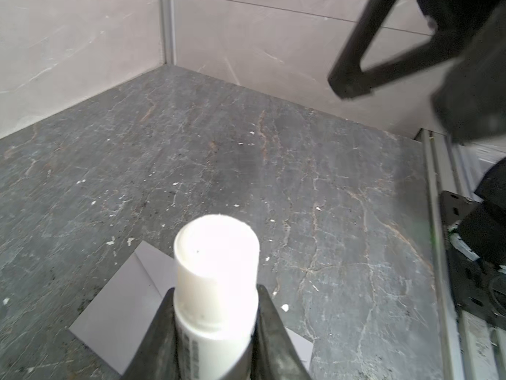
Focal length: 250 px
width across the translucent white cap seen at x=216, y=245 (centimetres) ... 2.0
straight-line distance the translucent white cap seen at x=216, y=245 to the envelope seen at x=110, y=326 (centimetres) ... 25.4
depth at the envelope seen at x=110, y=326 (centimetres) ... 25.0
